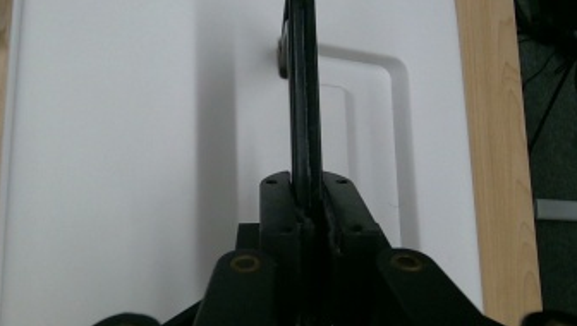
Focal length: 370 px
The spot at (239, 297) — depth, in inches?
2.5 in

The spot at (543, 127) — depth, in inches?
53.0 in

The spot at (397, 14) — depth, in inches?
13.6 in

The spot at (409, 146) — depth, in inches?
13.0 in

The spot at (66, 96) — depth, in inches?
9.8 in

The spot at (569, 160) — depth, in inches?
54.0 in

